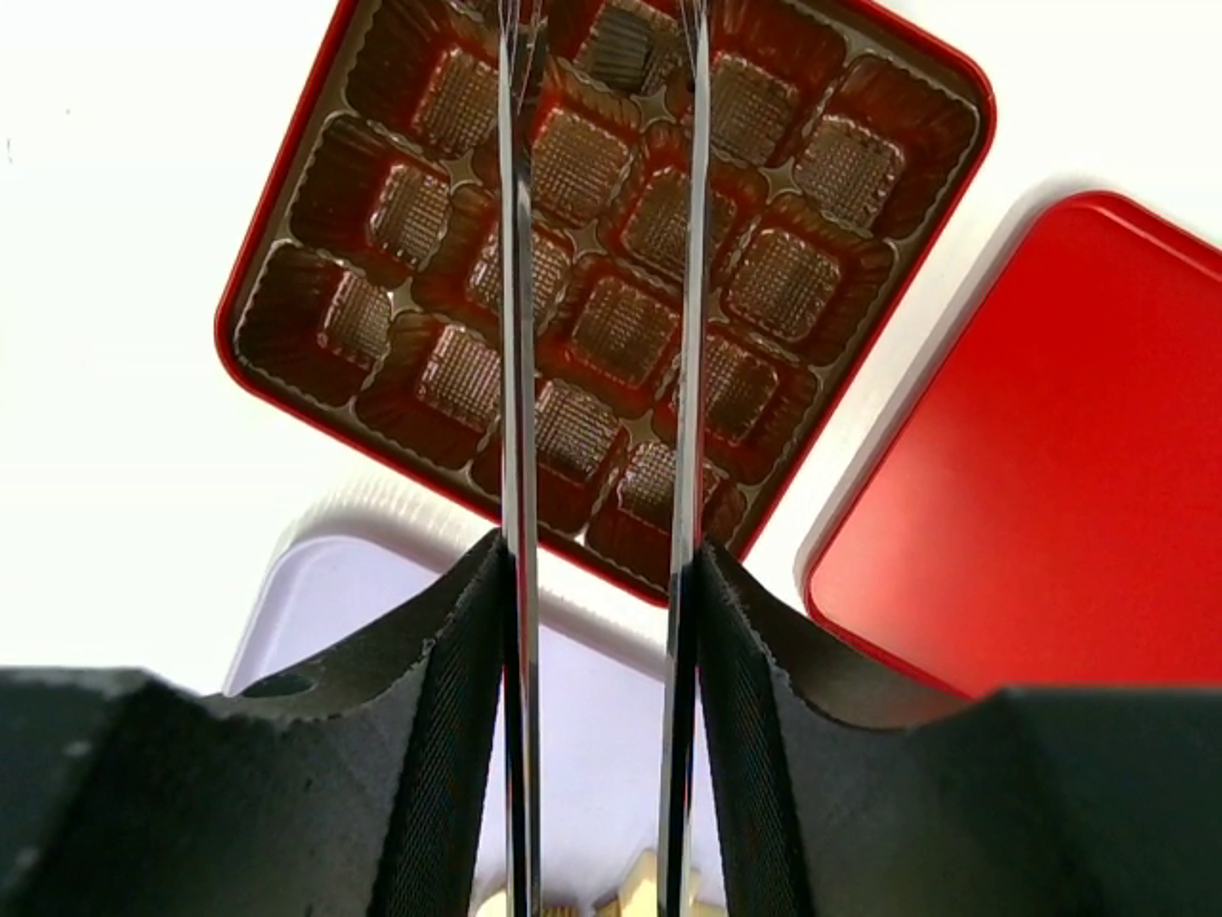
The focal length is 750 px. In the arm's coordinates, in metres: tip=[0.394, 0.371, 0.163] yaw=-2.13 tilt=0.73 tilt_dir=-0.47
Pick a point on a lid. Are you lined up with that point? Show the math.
Lid: pixel (1028, 539)
Going straight down, the gripper lands at: (633, 453)
Offset right in the image ≈ 0.150 m
Offset up in the image ≈ -0.031 m
Image right, in the arm's axes = (cos(yaw), sin(yaw)) = (cos(-2.13), sin(-2.13)) = (-0.531, -0.848)
Image up, in the arm's axes = (-sin(yaw), cos(yaw)) = (0.848, -0.531)
Move = offset right * image right + offset up * image up = 0.150 * (-0.531, -0.848) + (-0.031) * (0.848, -0.531) = (-0.106, -0.111) m
Goal = tip + move = (0.394, 0.371) + (-0.106, -0.111) = (0.288, 0.260) m
Length of the move = sqrt((-0.106)^2 + (-0.111)^2) = 0.153 m
Lined up (within 0.02 m)? 0.153 >= 0.02, so no
